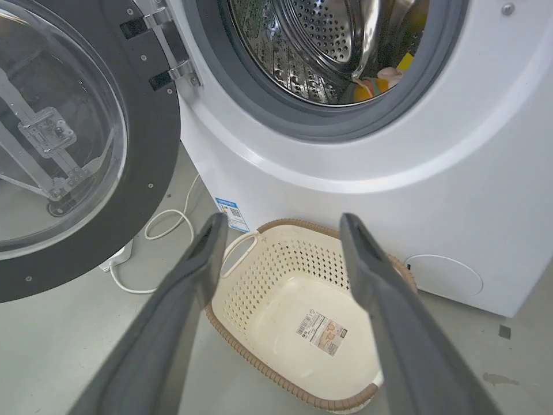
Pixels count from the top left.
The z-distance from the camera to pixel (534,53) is 22.6 centimetres.
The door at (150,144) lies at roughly 43.6 centimetres from the camera.
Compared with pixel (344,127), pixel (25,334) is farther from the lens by 34.1 centimetres.
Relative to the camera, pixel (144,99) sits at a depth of 40.9 centimetres.
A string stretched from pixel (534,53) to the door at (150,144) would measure 46.6 centimetres.
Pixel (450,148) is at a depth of 32.0 centimetres.
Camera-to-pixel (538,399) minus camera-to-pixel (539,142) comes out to 12.9 centimetres.
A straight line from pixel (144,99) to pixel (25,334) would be 75.6 centimetres long.
